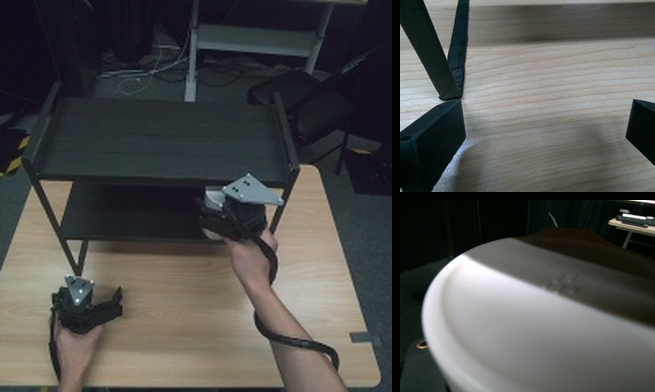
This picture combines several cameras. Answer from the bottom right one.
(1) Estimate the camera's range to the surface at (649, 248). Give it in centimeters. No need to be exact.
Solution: 146 centimeters.
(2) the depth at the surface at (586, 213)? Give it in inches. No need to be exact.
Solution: 67 inches.
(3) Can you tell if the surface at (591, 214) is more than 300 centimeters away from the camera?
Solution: No.
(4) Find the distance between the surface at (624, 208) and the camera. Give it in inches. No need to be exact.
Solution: 58 inches.
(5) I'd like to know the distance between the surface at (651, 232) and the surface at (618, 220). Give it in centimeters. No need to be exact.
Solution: 23 centimeters.
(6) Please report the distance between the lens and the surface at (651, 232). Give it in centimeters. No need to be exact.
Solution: 111 centimeters.
